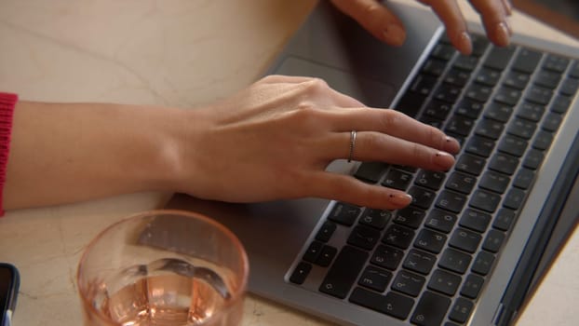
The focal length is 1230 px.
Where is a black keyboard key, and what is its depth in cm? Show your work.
Location: (383, 303)
Endpoints: (350, 295), (410, 308)
Apparent size = sqrt((410 - 350)**2 + (308 - 295)**2) = 61 px
True size ~ 3.3 cm
Depth = focal length * true size / apparent size = 1230 * 3.3 / 61 = 66.5 cm
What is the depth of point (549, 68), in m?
0.824
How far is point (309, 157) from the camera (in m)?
0.715
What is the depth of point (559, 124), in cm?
78.2
